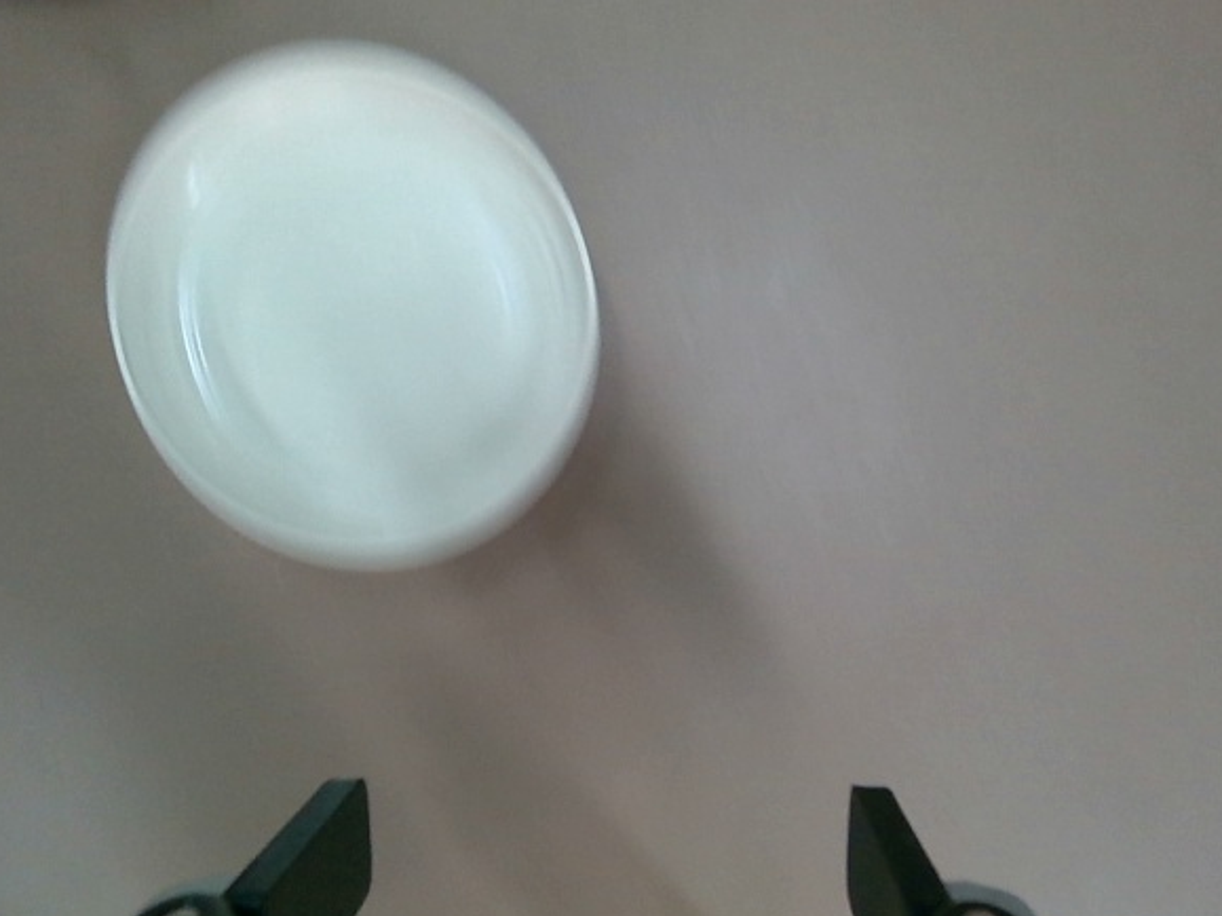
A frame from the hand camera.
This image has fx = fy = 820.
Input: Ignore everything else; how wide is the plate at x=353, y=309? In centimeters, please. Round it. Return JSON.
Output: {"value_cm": 20}
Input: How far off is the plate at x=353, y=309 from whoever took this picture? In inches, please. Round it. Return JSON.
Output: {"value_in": 14}
